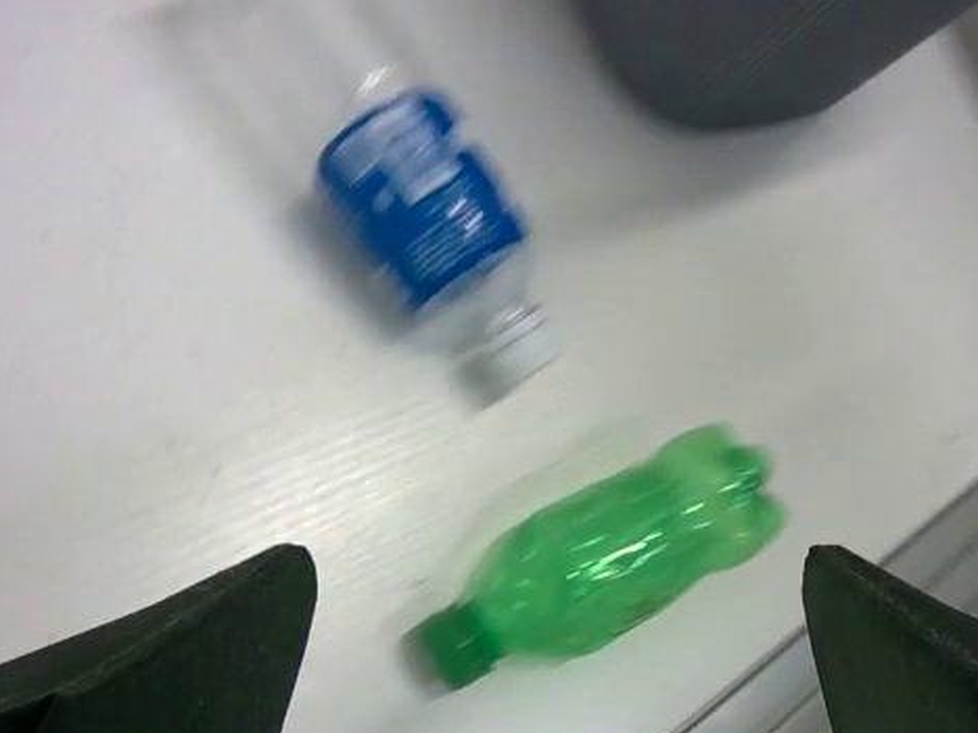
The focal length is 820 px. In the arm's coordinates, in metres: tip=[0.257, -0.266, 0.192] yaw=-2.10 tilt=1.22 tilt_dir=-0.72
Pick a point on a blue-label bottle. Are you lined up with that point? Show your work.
Blue-label bottle: pixel (421, 220)
Going straight down, the gripper lands at: (346, 643)
Offset right in the image ≈ 0.004 m
Offset up in the image ≈ 0.154 m
Image right, in the arm's axes = (cos(yaw), sin(yaw)) = (cos(-2.10), sin(-2.10)) = (-0.505, -0.863)
Image up, in the arm's axes = (-sin(yaw), cos(yaw)) = (0.863, -0.505)
Move = offset right * image right + offset up * image up = 0.004 * (-0.505, -0.863) + 0.154 * (0.863, -0.505) = (0.131, -0.081) m
New position = tip + move = (0.257, -0.266) + (0.131, -0.081) = (0.388, -0.347) m
Length of the move = sqrt(0.131^2 + (-0.081)^2) = 0.154 m
Lined up (within 0.02 m)? 0.154 >= 0.02, so no
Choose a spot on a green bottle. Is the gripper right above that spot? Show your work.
Green bottle: pixel (604, 566)
Going straight down, the gripper lands at: (346, 643)
Offset right in the image ≈ 0.091 m
Offset up in the image ≈ 0.030 m
Image right, in the arm's axes = (cos(yaw), sin(yaw)) = (cos(-2.10), sin(-2.10)) = (-0.505, -0.863)
Image up, in the arm's axes = (-sin(yaw), cos(yaw)) = (0.863, -0.505)
Move = offset right * image right + offset up * image up = 0.091 * (-0.505, -0.863) + 0.030 * (0.863, -0.505) = (-0.020, -0.094) m
New position = tip + move = (0.257, -0.266) + (-0.020, -0.094) = (0.237, -0.360) m
Length of the move = sqrt((-0.020)^2 + (-0.094)^2) = 0.096 m
Lined up (within 0.02 m)? 0.096 >= 0.02, so no
